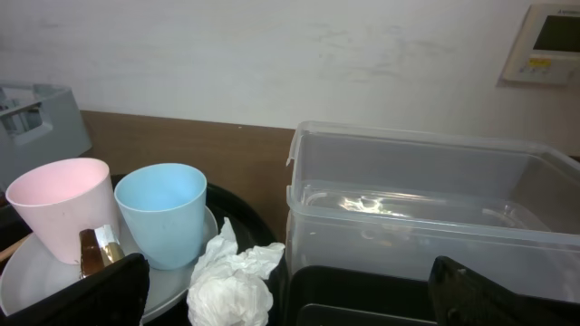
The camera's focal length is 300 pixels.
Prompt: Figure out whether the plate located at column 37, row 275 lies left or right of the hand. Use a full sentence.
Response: With the gripper as reference, the plate sits to the left.

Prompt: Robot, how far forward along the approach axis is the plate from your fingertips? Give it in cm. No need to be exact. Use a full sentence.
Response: Counting only the direction the gripper points, the plate is ahead of the jaw tips by 13cm.

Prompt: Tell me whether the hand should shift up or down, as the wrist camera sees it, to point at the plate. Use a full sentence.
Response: To aim directly at the plate, the end effector must shift, in its own camera frame, down.

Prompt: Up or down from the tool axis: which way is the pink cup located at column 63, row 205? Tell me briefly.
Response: You'd move down.

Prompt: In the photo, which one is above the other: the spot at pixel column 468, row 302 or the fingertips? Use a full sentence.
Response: In the photo, the fingertips are above the spot at pixel column 468, row 302.

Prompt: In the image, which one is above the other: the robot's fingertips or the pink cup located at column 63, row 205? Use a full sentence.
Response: The pink cup located at column 63, row 205 appears above the robot's fingertips in the image.

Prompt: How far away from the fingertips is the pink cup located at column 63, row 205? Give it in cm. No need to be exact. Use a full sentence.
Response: From the end effector fingertips to the pink cup located at column 63, row 205 it is 23cm.

